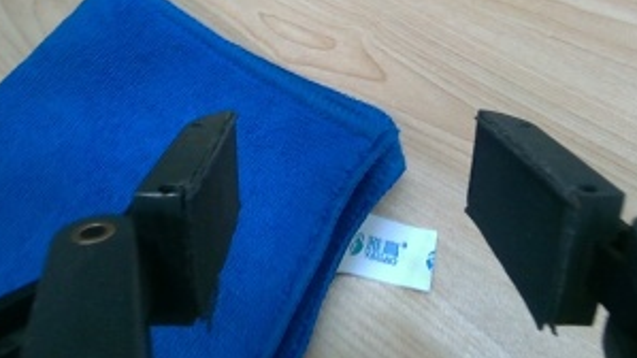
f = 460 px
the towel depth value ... 17.7 cm.
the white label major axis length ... 2.9 cm.
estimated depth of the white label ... 15.5 cm.
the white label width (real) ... 2.0 cm.
